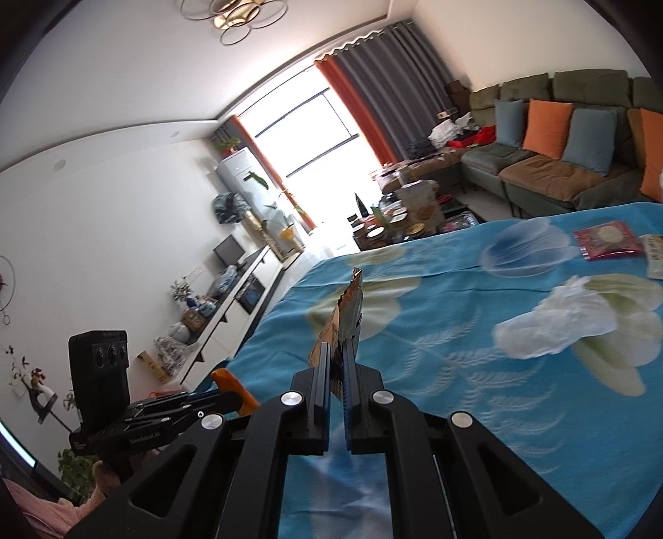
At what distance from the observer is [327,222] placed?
3842 millimetres

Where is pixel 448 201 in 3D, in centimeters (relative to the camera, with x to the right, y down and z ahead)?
(57.4, -42.8, 113.2)

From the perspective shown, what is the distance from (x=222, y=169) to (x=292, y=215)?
1227 millimetres

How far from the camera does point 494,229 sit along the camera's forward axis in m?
0.266

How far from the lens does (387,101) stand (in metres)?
2.644

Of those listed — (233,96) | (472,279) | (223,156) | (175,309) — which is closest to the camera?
(472,279)

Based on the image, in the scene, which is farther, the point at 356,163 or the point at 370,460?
the point at 356,163

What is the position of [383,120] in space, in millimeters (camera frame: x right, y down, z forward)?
(664, -2208, 2802)

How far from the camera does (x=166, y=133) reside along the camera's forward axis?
2.050m

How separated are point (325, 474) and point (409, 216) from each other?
1.015 metres

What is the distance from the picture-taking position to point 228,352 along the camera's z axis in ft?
6.129

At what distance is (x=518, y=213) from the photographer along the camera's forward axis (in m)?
1.279

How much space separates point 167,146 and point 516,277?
3.553 metres

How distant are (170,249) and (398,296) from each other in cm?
245.0

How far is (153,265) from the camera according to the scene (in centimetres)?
183.7

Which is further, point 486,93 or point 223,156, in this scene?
point 223,156

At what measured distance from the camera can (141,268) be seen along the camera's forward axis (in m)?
1.711

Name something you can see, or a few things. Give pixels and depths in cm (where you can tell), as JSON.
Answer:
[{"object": "crumpled gold foil bag", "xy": [346, 315], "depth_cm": 13.6}, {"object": "pale packet", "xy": [657, 257]}, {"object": "red packet", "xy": [607, 245]}, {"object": "crumpled white tissue", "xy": [560, 324]}]
